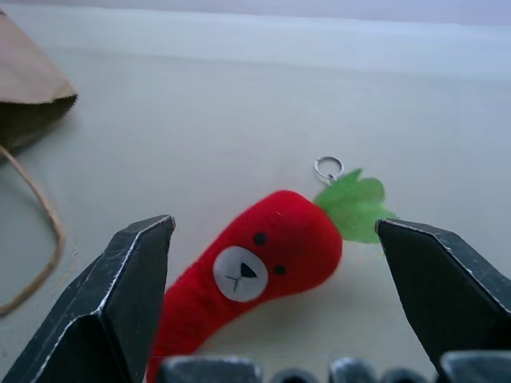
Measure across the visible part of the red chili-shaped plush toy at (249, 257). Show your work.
True size ≈ 3.8 cm
Edge pixels: (230, 224), (273, 297)
Size in the image = √((273 − 230)² + (297 − 224)²) = 85 px
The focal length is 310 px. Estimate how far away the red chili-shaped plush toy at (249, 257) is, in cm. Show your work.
Depth = focal length × true size ÷ size in the image = 310 × 3.8 ÷ 85 = 13.9 cm
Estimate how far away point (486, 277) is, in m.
0.063
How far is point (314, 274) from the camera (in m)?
0.136
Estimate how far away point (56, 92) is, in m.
0.214
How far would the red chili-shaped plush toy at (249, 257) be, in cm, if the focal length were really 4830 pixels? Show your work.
Depth = focal length × true size ÷ size in the image = 4830 × 3.8 ÷ 85 = 215.9 cm
